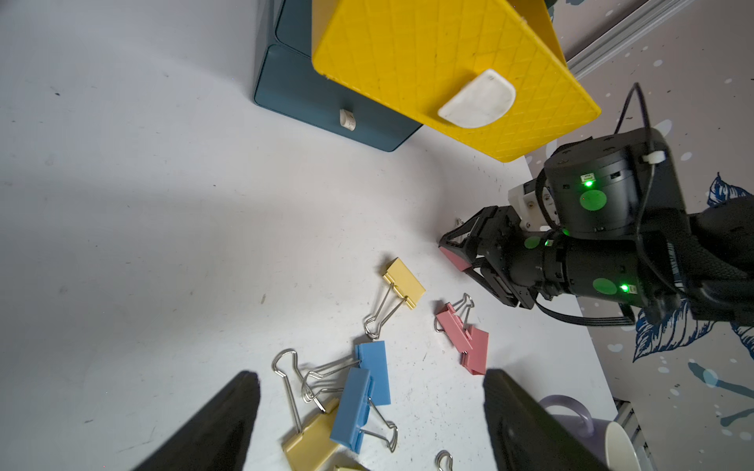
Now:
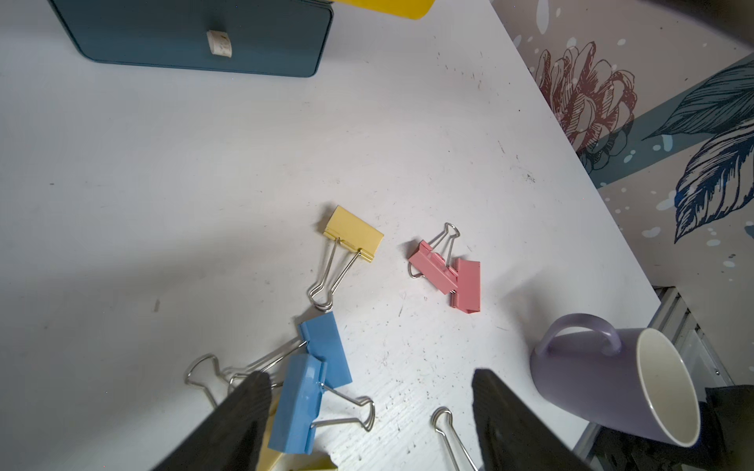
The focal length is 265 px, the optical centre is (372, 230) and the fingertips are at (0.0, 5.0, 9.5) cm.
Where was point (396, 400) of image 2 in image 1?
[413, 433]
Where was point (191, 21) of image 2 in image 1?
[332, 100]
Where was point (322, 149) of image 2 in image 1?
[388, 209]
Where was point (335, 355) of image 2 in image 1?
[380, 377]
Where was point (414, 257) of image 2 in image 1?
[442, 314]
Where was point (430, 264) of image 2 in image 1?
[454, 323]
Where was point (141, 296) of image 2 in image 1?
[255, 289]
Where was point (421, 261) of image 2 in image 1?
[447, 319]
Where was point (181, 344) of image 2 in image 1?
[273, 335]
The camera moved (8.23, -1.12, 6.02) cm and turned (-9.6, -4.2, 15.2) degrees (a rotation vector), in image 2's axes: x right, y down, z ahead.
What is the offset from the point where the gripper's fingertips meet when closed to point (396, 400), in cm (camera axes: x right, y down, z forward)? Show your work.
Same point in image 1: (413, 433)
Lens distortion: small
With the camera's turn undone = (413, 433) rotated by (9.6, 4.2, -15.2) degrees = (470, 355)
Parallax in x = 470 - 396 = 74 px
Pixels from centre = 470 - 372 = 98 px
Depth = (focal length · move right - pixels from centre · move ahead) / parallax = (265 · 8.23 - 98 · 6.02) / 74 = (2180.95 - 589.96) / 74 = 1590.99 / 74 = 21.5 cm
Right of the camera ≈ 2.0 cm
Down from the camera ≈ 13.0 cm
Offset = (right, down, depth) - fingertips = (2.0, 13.0, 21.5) - (0.0, 5.0, 9.5) = (2.0, 8.0, 12.0) cm
Would the fingertips close on that exact spot? no
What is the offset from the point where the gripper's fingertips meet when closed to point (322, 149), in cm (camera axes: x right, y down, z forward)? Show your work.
Same point in image 1: (388, 209)
Lens distortion: small
With the camera's turn undone = (388, 209) rotated by (9.6, 4.2, -15.2) degrees = (396, 157)
Parallax in x = 396 - 322 = 74 px
Pixels from centre = 396 - 372 = 24 px
Depth = (focal length · move right - pixels from centre · move ahead) / parallax = (265 · 8.23 - 24 · 6.02) / 74 = (2180.95 - 144.48) / 74 = 2036.47 / 74 = 27.5 cm
Right of the camera ≈ -5.2 cm
Down from the camera ≈ -7.8 cm
Offset = (right, down, depth) - fingertips = (-5.2, -7.8, 27.5) - (0.0, 5.0, 9.5) = (-5.2, -12.8, 18.0) cm
Would the fingertips close on that exact spot? no
